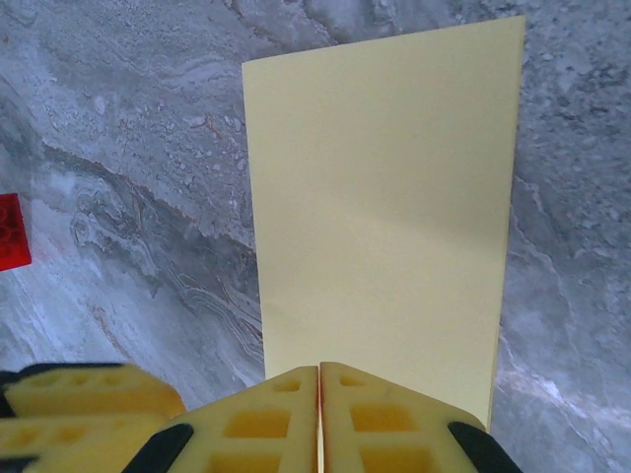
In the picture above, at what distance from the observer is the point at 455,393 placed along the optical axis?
0.444 ft

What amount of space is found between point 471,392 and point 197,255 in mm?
141

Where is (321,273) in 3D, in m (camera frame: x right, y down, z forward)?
(0.002, 0.015, 0.156)

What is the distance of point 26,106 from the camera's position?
273mm

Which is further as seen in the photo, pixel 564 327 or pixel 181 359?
pixel 181 359

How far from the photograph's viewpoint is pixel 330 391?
7.5 centimetres

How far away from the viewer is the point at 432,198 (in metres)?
0.124

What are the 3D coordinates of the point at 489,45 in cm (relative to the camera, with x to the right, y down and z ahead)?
(4.8, -5.3, 10.5)

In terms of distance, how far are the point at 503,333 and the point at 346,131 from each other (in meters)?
0.085

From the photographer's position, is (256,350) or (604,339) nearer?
(604,339)

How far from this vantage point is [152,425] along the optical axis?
0.402 feet

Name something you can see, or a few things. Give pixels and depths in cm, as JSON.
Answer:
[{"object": "red brick", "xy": [11, 232], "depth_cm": 32.2}, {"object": "paper", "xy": [385, 197], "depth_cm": 13.3}]

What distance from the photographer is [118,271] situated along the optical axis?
0.252 meters

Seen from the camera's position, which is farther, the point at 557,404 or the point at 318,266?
the point at 318,266

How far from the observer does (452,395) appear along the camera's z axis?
13.6 cm

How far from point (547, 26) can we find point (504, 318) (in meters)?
0.083

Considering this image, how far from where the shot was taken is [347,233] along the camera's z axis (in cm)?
14.5

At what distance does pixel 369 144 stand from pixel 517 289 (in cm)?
6.6
